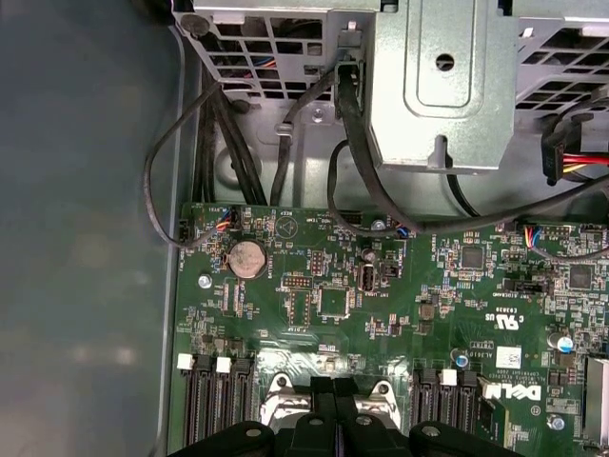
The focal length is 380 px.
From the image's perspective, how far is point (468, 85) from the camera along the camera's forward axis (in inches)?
4.93

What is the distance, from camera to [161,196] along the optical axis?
0.192m

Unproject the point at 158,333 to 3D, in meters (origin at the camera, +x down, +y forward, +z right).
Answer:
(0.053, 0.198, -0.077)

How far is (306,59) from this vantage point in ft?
0.551

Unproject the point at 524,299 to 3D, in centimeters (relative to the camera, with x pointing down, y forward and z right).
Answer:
(3.6, 20.2, 11.9)

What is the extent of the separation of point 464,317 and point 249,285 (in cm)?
11.9

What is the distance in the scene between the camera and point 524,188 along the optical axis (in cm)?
21.7

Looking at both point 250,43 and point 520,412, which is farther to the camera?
point 520,412

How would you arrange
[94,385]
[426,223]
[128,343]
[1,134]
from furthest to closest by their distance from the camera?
[426,223] > [128,343] > [94,385] > [1,134]

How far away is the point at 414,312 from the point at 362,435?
118 millimetres

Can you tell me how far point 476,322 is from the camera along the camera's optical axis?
0.667ft

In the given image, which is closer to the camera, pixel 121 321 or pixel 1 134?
pixel 1 134

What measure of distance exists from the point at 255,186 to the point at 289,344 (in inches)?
3.63

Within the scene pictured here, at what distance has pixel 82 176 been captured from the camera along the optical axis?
0.426 ft

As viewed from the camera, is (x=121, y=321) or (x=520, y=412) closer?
(x=121, y=321)

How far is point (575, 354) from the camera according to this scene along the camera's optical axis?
0.655ft

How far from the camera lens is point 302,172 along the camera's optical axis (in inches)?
8.84

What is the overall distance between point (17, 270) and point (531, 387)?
0.236 meters

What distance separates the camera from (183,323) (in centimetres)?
21.2

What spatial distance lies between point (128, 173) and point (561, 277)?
0.224 metres

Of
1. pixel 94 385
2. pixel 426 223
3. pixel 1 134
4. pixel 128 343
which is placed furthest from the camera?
pixel 426 223

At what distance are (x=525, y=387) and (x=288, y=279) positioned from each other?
0.463 feet

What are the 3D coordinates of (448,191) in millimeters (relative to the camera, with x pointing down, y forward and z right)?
(-24, 218, 84)
